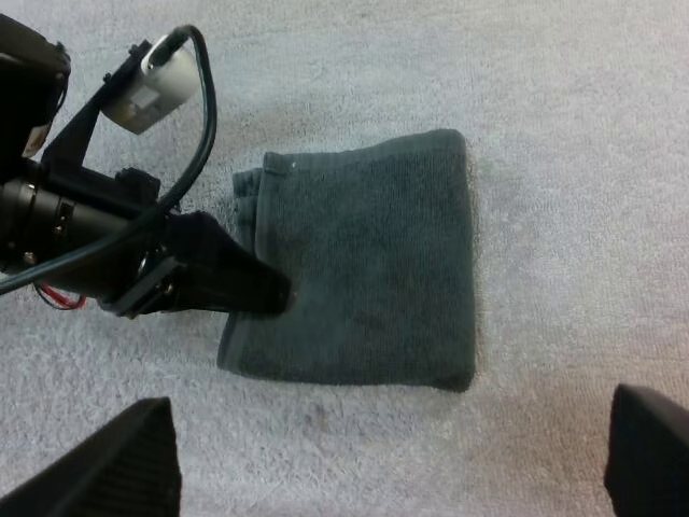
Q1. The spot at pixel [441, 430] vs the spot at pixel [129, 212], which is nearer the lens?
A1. Pretty sure it's the spot at pixel [129, 212].

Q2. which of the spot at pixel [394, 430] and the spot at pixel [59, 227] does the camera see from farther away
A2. The spot at pixel [394, 430].

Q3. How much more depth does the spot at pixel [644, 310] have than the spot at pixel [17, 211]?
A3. The spot at pixel [644, 310] is farther by 0.086 m.

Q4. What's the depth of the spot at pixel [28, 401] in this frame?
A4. I'd estimate 0.424 m.

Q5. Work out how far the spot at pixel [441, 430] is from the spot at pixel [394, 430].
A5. Just about 0.027 m.

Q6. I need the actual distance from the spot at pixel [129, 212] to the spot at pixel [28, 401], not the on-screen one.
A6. 0.192 m

